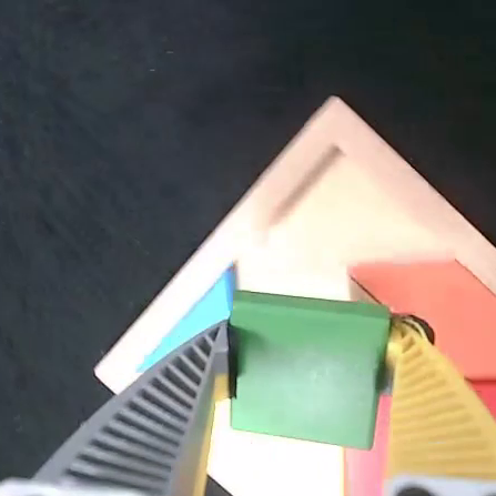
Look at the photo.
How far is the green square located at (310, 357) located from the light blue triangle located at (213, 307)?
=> It comes to 4.8 cm.
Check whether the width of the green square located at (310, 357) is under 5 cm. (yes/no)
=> yes
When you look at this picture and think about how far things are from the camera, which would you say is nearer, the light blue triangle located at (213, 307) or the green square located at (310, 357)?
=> That's the green square.
